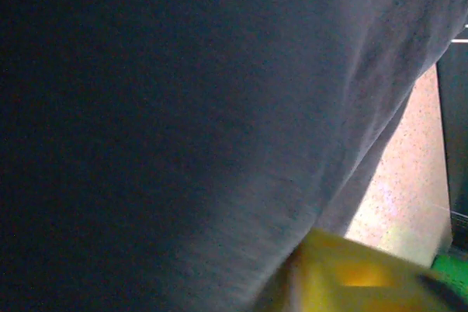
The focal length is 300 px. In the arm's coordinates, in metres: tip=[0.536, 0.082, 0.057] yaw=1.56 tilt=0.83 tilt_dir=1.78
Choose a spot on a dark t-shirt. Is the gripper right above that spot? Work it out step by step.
Dark t-shirt: pixel (202, 96)
Where the gripper would land: (252, 241)
Gap right in the picture ≈ -0.009 m
Gap up in the picture ≈ 0.045 m
Picture right, in the arm's axes = (cos(yaw), sin(yaw)) = (cos(1.56), sin(1.56)) = (0.011, 1.000)
Picture up, in the arm's axes = (-sin(yaw), cos(yaw)) = (-1.000, 0.011)
Move = gap right * picture right + gap up * picture up = -0.009 * (0.011, 1.000) + 0.045 * (-1.000, 0.011) = (-0.045, -0.009) m
New position = tip + move = (0.536, 0.082) + (-0.045, -0.009) = (0.491, 0.073) m
Distance to move = sqrt((-0.045)^2 + (-0.009)^2) = 0.046 m
Lined up (within 0.02 m)? 0.046 >= 0.02, so no
